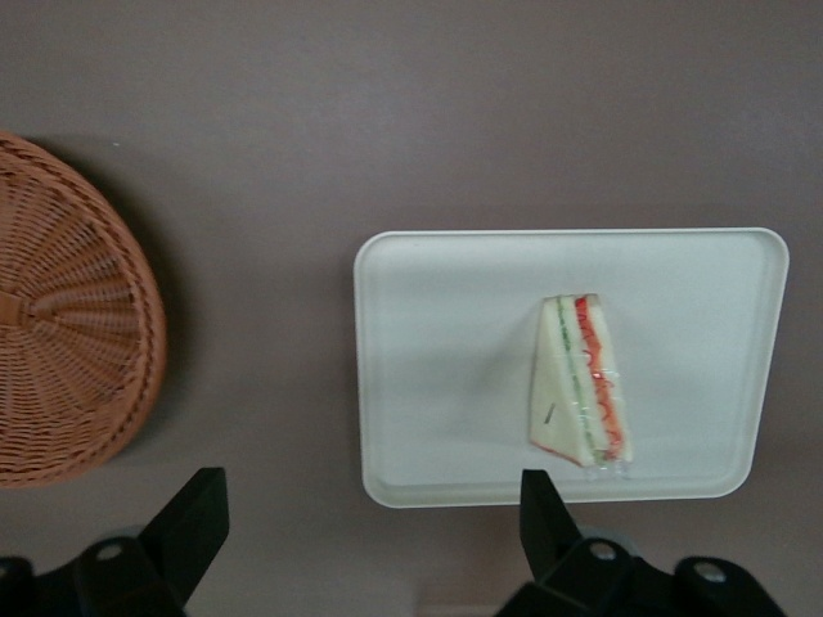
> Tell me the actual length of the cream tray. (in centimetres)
Approximately 38.5 cm.
